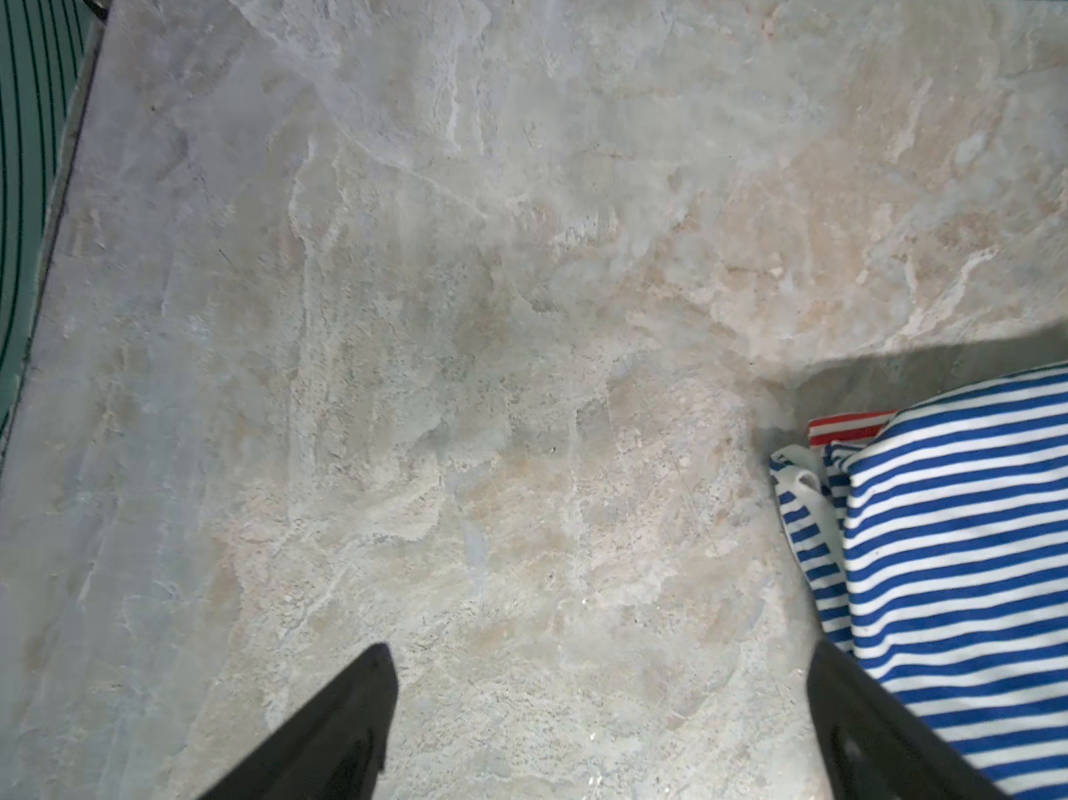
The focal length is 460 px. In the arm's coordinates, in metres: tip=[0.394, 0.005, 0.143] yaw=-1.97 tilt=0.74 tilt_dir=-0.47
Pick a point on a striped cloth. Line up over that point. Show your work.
Striped cloth: pixel (1025, 532)
Spot straight below the gripper: (580, 590)
Error right in the picture ≈ 0.208 m
Error up in the picture ≈ 0.022 m
Picture right, in the arm's axes = (cos(yaw), sin(yaw)) = (cos(-1.97), sin(-1.97)) = (-0.389, -0.921)
Picture up, in the arm's axes = (-sin(yaw), cos(yaw)) = (0.921, -0.389)
Move = error right × picture right + error up × picture up = 0.208 × (-0.389, -0.921) + 0.022 × (0.921, -0.389) = (-0.061, -0.200) m
Target = tip + move = (0.394, 0.005) + (-0.061, -0.200) = (0.333, -0.195) m
Length of the move = √((-0.061)² + (-0.200)²) = 0.209 m
Lined up already (within 0.02 m)? 0.209 ≥ 0.02, so no
